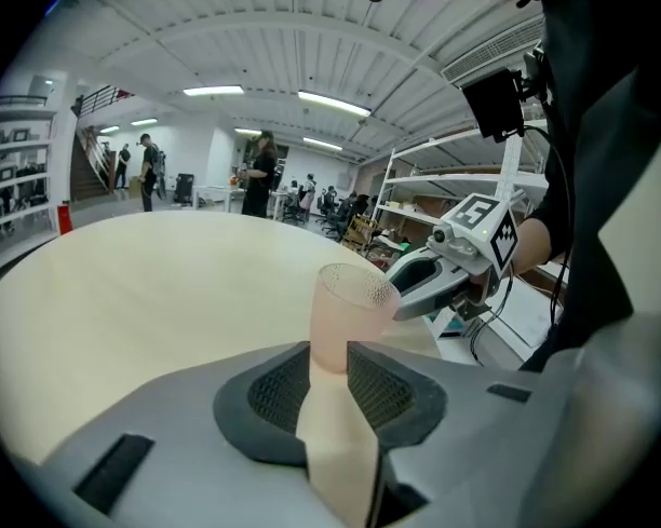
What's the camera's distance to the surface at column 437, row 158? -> 170.3 cm
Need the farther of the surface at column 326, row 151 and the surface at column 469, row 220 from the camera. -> The surface at column 326, row 151
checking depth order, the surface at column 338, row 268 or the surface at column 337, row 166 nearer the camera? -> The surface at column 338, row 268
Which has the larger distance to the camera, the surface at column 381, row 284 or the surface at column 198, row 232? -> The surface at column 198, row 232
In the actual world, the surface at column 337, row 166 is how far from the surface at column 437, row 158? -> 408.3 cm
